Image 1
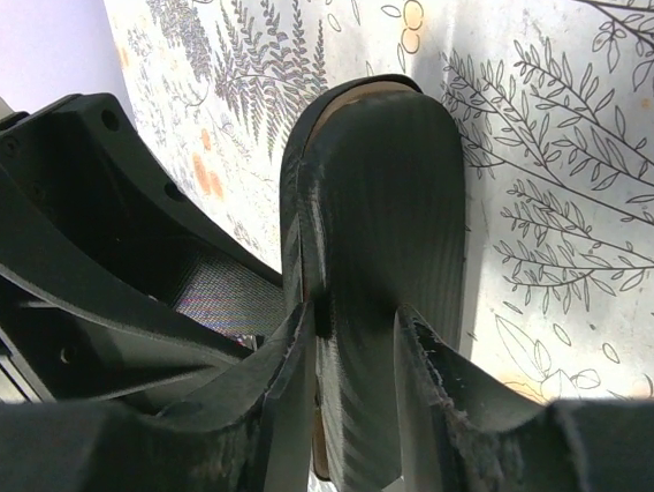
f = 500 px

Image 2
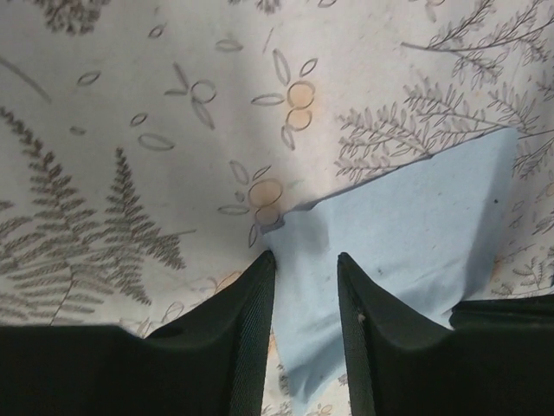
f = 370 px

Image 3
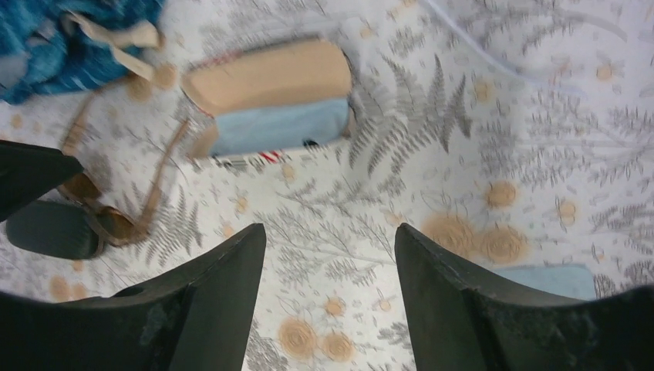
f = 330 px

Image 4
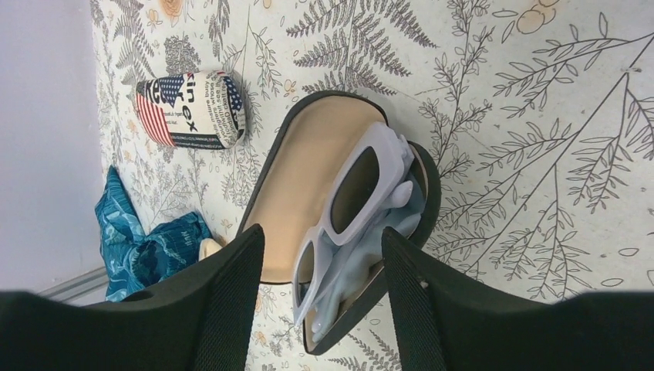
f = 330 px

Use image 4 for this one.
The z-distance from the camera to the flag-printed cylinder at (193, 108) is 0.24 m.
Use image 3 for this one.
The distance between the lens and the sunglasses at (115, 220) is 0.38 m.
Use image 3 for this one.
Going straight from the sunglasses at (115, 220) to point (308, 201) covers 0.24 m.
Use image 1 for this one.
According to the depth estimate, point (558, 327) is 0.14 m from the camera.
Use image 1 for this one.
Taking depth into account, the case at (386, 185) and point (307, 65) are 0.11 m apart.
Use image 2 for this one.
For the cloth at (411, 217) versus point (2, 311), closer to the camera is point (2, 311).
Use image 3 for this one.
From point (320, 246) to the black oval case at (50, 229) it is 0.34 m.
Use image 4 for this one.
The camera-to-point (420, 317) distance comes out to 0.09 m.
